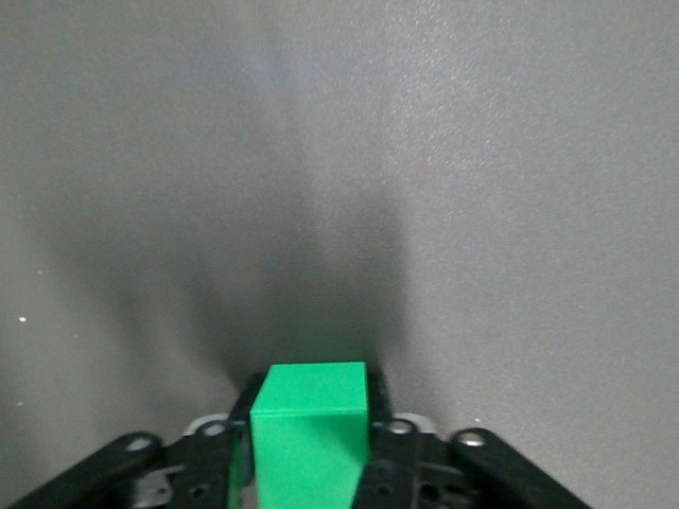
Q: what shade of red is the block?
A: the block isn't red, it's bright green.
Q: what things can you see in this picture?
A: a block, black gripper fingers, a plain grey surface
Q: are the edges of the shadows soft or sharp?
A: soft
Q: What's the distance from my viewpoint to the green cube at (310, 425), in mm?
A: About 123 millimeters
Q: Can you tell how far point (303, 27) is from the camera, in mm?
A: About 136 millimeters
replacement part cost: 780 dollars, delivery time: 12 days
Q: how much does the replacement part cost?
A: the replacement part costs 780 dollars.
